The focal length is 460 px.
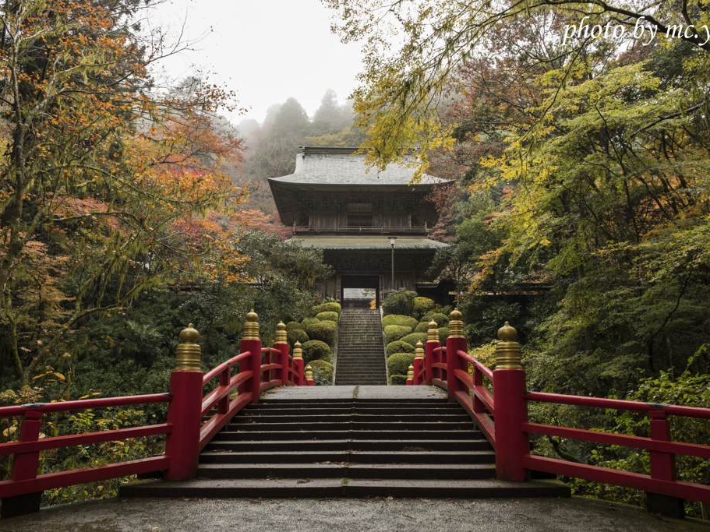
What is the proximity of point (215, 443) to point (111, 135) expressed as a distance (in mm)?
6906

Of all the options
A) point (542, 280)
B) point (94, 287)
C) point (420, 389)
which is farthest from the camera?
point (542, 280)

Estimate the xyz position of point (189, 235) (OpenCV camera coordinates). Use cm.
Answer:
(-406, -75, 1137)

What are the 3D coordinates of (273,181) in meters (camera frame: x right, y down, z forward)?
(-4.07, -4.24, 23.21)

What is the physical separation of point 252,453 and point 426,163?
4076mm

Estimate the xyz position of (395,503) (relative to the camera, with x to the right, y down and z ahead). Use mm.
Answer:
(353, 2057, 3985)

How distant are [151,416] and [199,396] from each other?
8.62 m

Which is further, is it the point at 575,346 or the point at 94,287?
the point at 94,287

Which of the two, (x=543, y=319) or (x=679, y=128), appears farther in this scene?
(x=543, y=319)

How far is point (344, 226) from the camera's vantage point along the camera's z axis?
80.9ft

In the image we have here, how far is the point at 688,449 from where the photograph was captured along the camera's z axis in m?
3.31

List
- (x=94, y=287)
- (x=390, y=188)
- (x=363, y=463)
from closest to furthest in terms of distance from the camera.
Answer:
(x=363, y=463) → (x=94, y=287) → (x=390, y=188)

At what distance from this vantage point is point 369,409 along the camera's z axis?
6397 mm

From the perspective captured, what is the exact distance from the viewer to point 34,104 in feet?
28.3

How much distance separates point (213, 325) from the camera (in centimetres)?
1581

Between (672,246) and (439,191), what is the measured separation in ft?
28.7

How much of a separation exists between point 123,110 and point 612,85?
9750 mm

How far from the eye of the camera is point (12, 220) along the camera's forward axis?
25.0 feet

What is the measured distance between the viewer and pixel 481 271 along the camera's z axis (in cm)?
1759

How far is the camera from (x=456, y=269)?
20987 mm

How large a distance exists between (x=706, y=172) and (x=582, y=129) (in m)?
2.03

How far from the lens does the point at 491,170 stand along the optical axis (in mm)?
13267

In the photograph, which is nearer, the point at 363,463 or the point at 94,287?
the point at 363,463
